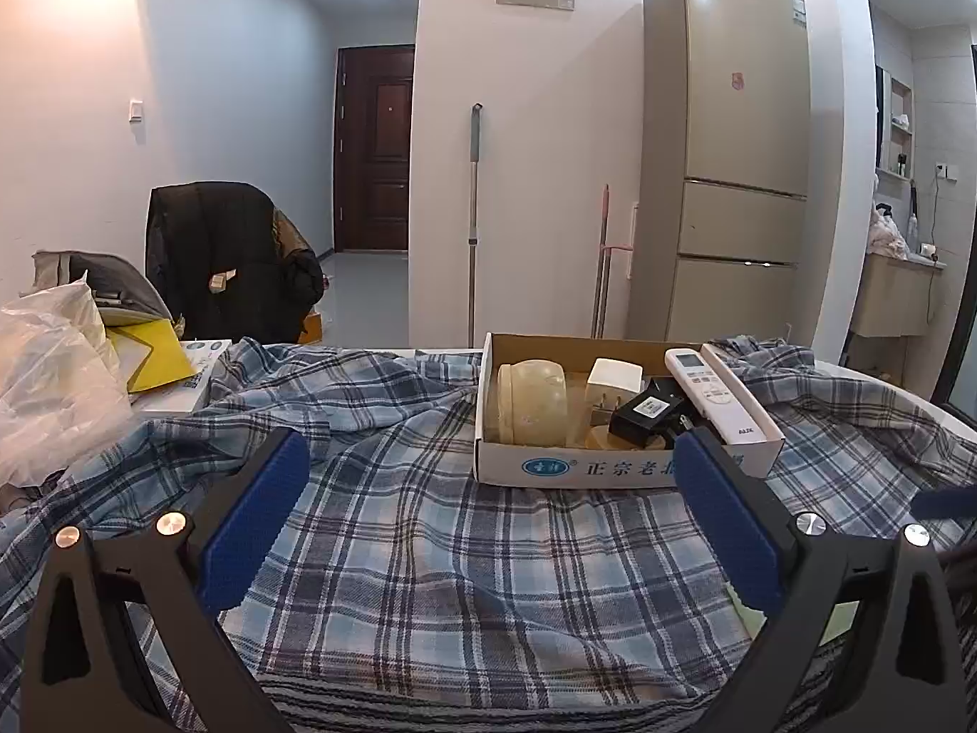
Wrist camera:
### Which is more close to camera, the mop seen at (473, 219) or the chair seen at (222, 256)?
the chair

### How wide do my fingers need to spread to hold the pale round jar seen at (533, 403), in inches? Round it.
2 inches

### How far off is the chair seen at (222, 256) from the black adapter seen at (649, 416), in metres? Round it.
1.40 metres

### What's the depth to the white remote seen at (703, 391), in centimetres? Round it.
34 centimetres

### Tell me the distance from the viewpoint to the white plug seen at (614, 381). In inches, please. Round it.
14 inches

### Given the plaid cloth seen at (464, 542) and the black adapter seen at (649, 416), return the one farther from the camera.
the black adapter

